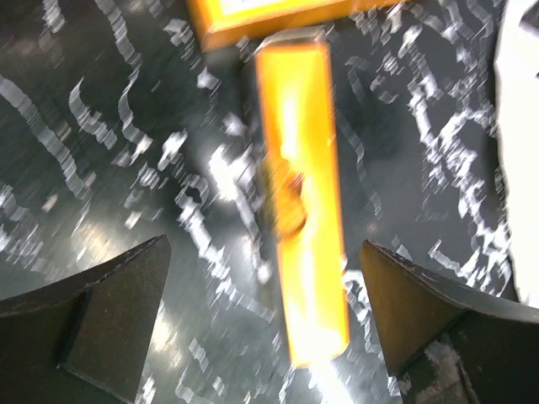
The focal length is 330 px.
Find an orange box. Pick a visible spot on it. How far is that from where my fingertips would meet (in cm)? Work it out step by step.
Where the fingertips would meet: at (266, 247), depth ≈ 14.9 cm
Orange box: at (289, 71), depth ≈ 17.5 cm
Ahead = object depth - fingertip depth = 17.5 - 14.9 = 2.6 cm
Right of the fingertips ≈ 1.2 cm
Down from the fingertips ≈ -9.1 cm
Straight-line distance = sqrt(ahead^2 + right^2 + down^2) = sqrt(2.6^2 + 1.2^2 + (-9.1)^2) = 9.5 cm
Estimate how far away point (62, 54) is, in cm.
19.0
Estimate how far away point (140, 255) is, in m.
0.116
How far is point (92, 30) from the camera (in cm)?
19.2
